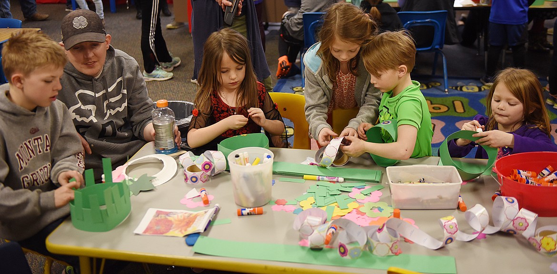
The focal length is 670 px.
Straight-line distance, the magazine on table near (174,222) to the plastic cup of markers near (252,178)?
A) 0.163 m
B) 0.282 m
B
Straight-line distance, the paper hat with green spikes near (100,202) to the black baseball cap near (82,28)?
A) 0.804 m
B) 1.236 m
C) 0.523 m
A
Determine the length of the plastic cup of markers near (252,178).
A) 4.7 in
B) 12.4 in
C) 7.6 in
C
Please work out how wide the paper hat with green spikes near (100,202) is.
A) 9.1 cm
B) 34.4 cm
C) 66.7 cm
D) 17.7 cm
D
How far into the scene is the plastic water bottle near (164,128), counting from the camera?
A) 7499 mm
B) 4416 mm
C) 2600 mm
C
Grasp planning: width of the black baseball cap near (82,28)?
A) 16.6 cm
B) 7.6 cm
A
